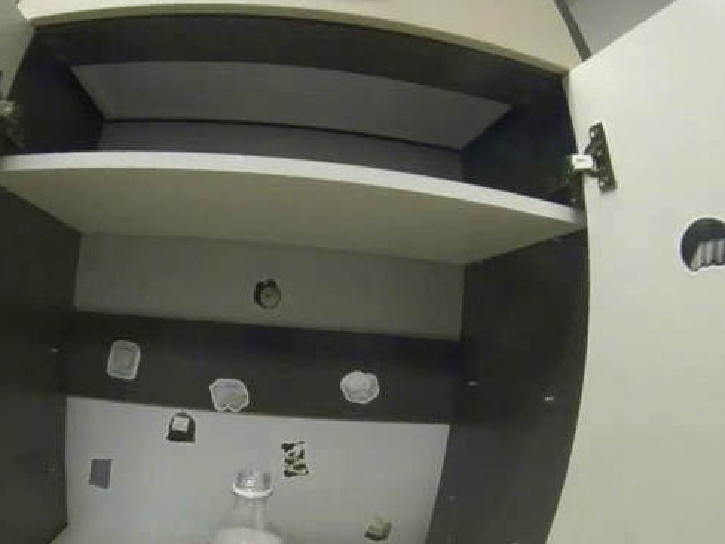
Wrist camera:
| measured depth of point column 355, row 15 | 346 mm |
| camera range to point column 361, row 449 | 538 mm |
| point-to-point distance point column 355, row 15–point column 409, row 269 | 355 mm |
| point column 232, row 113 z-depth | 555 mm |
